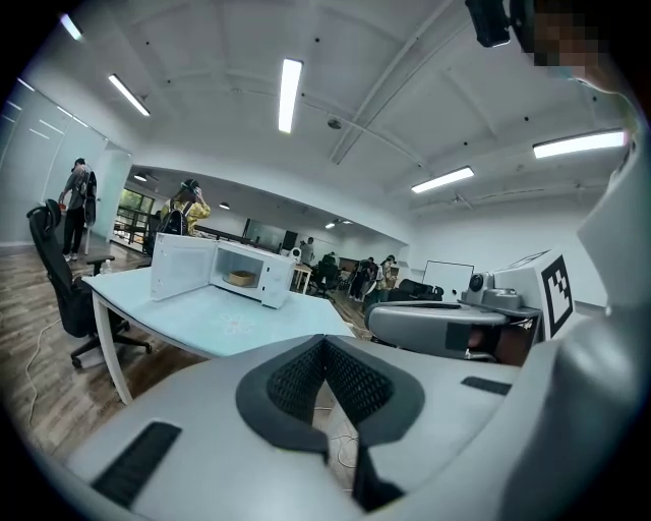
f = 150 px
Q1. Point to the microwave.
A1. (268,277)

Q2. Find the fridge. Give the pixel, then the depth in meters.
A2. This photo doesn't show any fridge.

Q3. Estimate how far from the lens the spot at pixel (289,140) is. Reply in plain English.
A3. It's roughly 2.93 metres from the lens.

